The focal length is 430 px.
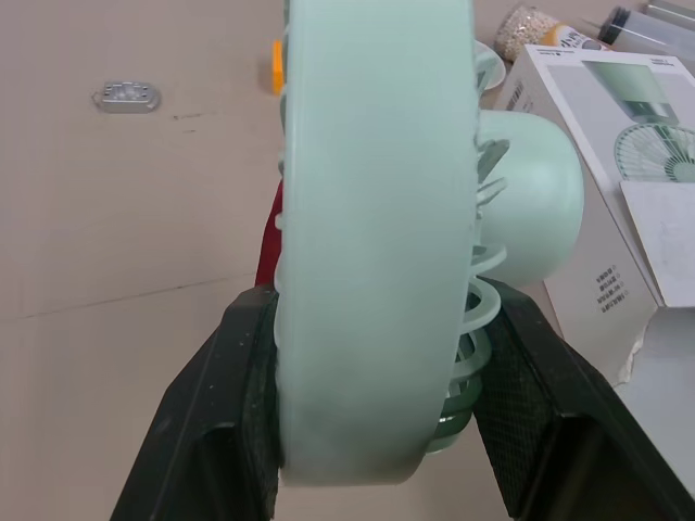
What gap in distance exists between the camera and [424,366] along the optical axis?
6.0 centimetres

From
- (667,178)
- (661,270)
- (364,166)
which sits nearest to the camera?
(364,166)

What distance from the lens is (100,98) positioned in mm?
367

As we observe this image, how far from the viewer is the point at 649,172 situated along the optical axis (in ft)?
0.936

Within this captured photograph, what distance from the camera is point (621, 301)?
0.818 feet

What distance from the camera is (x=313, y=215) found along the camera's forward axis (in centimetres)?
5.8

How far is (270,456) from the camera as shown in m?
0.065

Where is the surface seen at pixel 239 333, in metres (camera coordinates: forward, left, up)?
(0.068, 0.017, -0.012)

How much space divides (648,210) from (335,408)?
26.6cm

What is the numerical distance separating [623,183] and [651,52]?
368 mm

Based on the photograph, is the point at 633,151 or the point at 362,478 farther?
the point at 633,151

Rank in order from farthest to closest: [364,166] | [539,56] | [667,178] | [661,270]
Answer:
[539,56]
[667,178]
[661,270]
[364,166]

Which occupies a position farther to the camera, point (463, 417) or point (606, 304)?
point (606, 304)

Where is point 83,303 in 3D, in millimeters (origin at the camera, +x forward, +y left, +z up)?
(266, 166, -28)

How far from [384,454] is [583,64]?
0.387 m

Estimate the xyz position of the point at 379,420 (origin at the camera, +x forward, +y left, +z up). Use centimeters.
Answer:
(6.4, -0.5, -2.4)

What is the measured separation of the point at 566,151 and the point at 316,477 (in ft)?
0.298

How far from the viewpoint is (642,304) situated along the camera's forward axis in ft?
0.772

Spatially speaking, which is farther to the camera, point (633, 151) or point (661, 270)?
point (633, 151)

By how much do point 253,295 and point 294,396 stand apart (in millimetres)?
23

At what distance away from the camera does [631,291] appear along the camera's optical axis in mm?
242

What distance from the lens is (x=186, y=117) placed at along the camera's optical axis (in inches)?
14.51

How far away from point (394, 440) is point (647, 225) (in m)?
0.249
